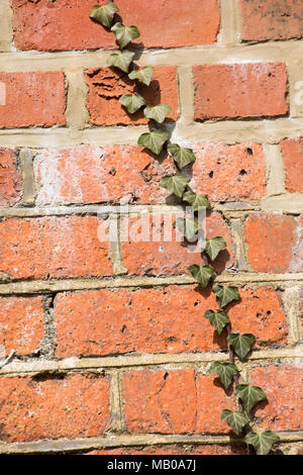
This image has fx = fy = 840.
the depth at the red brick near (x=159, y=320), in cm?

The z-distance from the camera to the red brick near (x=159, y=320) is 83.4 cm.

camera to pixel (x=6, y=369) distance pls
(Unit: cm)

The depth at pixel (x=6, y=369) is 82.3 cm.

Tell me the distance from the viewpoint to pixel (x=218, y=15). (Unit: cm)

From where the picture was taken, pixel (x=218, y=15) is about 86.0 cm away.

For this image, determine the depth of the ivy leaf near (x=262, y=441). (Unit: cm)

The camera sees the ivy leaf near (x=262, y=441) at a depth of 81.9 cm.

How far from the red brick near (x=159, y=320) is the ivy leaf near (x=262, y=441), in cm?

The estimated distance from the red brick near (x=159, y=320) to the ivy leaf near (x=262, y=441) is 15.3 cm.

